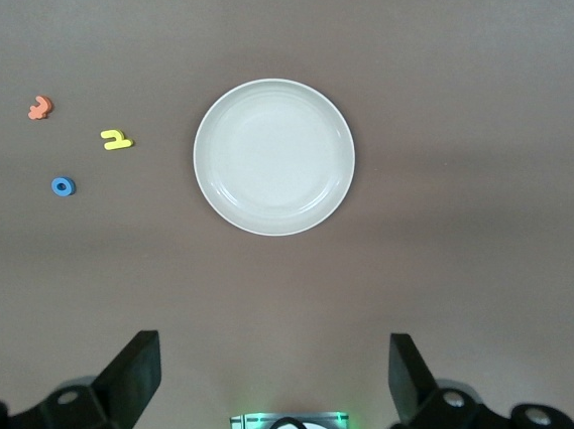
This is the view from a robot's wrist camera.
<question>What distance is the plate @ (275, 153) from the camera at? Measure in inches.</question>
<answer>Looks like 19.6 in.</answer>
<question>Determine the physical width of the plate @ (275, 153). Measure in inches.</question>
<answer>Somewhere near 7.8 in.</answer>
